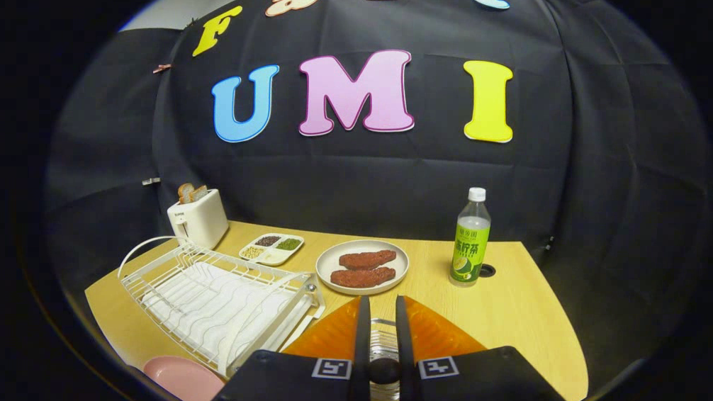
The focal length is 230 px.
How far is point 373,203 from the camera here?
0.69 meters

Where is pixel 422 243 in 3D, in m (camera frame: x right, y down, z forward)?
(0.172, 0.131, 0.589)

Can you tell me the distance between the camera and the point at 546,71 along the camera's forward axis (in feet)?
1.45

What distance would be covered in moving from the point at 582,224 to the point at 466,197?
0.45 m

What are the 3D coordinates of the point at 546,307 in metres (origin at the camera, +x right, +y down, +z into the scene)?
(0.334, 0.223, 0.266)

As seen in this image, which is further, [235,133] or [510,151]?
[235,133]

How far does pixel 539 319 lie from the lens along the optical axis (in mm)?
245

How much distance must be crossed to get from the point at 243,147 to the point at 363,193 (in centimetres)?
47.2

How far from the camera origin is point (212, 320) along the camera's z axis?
1.011 feet

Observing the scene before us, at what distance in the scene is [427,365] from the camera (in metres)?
0.06

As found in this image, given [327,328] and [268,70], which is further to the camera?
[268,70]

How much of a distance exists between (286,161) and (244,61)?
502 mm

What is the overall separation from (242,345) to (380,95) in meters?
0.73

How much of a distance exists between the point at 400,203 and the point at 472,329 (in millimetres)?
459

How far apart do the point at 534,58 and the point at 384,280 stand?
88.8cm

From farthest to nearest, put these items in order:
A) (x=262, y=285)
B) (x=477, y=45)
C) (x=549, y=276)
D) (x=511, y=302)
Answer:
1. (x=549, y=276)
2. (x=477, y=45)
3. (x=262, y=285)
4. (x=511, y=302)

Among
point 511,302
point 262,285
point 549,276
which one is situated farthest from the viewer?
point 549,276

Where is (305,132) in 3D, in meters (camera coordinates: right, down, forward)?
(-0.161, -0.236, 0.672)

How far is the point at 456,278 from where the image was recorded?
0.39m

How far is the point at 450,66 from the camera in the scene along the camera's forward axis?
20.64 inches

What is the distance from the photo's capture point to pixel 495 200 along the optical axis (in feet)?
2.02

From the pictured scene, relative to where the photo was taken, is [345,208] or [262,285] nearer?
[262,285]

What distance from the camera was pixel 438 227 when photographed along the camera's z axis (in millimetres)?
672
